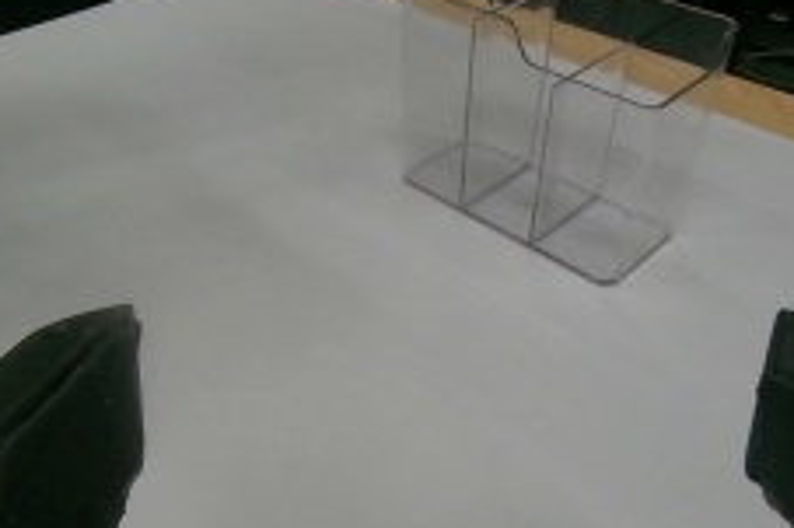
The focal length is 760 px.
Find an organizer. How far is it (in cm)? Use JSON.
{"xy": [589, 166], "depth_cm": 30.3}
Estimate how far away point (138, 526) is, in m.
0.250
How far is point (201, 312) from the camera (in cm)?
32.4
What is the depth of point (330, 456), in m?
0.269
